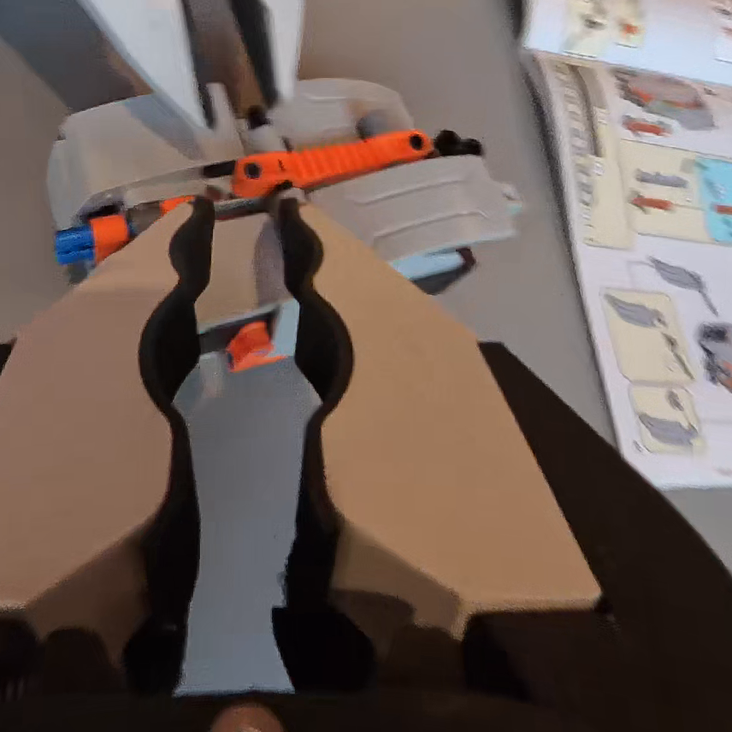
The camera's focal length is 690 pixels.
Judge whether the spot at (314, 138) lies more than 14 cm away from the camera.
yep

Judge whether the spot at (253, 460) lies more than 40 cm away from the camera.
nope

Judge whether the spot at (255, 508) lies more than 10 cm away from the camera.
yep

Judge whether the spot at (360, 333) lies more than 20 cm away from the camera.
nope

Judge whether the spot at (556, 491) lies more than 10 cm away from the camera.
nope

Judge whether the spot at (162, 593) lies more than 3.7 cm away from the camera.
yep

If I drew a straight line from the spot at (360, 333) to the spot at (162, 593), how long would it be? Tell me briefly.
Around 4 cm, point to point.

